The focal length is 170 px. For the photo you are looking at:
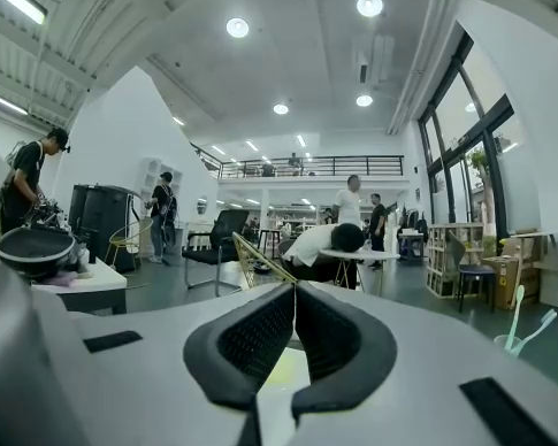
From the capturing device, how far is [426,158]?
357.1 cm

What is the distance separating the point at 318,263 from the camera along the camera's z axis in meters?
1.160

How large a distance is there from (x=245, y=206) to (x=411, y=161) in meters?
5.824

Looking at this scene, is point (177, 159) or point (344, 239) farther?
point (177, 159)

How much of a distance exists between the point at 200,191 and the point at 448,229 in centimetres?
499.5

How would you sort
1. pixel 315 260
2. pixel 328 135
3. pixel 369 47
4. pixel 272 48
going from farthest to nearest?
1. pixel 328 135
2. pixel 272 48
3. pixel 369 47
4. pixel 315 260

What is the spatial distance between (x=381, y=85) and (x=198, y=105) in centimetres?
609.0

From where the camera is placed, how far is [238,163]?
644.2 centimetres

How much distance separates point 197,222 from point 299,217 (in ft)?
11.284

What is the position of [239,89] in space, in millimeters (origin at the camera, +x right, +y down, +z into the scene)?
(-1353, -4145, 4481)

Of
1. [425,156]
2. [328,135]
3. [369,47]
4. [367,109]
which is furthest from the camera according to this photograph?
[328,135]

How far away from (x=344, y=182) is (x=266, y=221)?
113.56 inches

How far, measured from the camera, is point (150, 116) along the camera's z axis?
8.484 ft

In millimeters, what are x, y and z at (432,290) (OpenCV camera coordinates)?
(1856, 919, 1654)

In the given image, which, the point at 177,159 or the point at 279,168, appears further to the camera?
the point at 279,168

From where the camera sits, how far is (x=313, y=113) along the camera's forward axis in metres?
5.118

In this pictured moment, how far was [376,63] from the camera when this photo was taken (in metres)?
2.610

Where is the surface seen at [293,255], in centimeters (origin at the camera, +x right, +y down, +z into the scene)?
(10.8, 24.3, 128.2)

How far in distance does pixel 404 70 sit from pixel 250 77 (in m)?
4.271

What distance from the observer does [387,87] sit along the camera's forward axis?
332.1 cm

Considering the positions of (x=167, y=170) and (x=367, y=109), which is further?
(x=367, y=109)

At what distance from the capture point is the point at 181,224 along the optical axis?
12.002ft

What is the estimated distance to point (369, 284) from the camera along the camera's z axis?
7.653 feet
